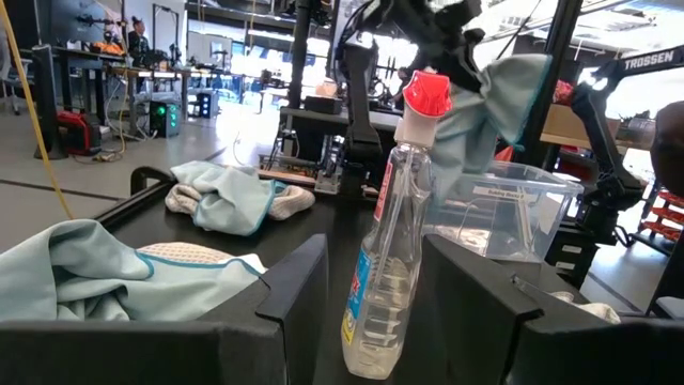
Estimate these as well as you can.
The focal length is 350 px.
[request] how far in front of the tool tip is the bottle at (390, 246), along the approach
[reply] 146 mm
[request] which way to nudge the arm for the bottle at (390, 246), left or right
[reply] right
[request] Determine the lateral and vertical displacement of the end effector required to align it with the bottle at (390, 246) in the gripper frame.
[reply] right 25 mm, down 75 mm
